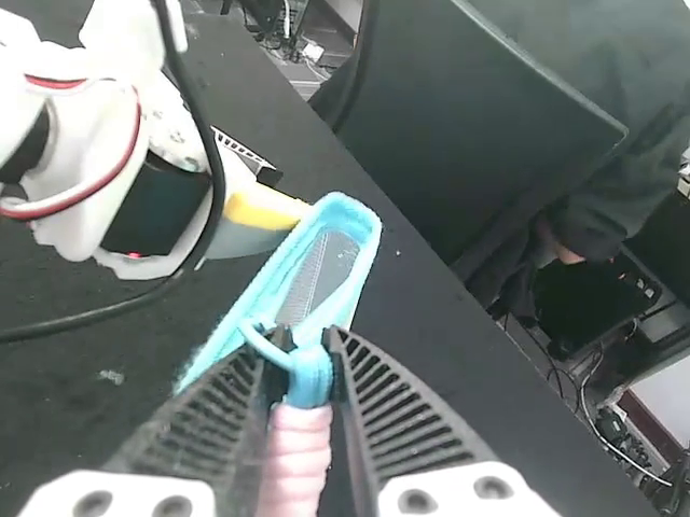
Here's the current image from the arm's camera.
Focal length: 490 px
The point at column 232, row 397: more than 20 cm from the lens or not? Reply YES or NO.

NO

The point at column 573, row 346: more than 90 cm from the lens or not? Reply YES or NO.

YES

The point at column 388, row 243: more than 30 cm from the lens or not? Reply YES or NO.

YES

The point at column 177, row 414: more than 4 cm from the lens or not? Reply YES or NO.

YES

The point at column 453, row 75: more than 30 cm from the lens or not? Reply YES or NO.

YES

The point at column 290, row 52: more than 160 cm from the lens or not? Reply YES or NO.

YES

